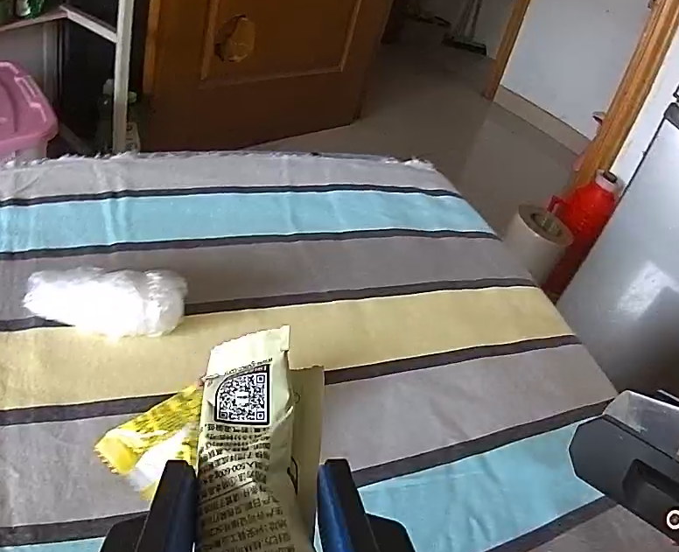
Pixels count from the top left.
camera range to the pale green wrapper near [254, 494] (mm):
107
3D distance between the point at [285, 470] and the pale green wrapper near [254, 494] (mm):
10
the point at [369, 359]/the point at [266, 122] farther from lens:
point at [266, 122]
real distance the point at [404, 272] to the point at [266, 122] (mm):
1221
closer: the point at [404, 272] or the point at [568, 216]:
point at [404, 272]
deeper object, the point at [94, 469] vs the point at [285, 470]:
point at [94, 469]
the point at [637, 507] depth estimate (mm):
114
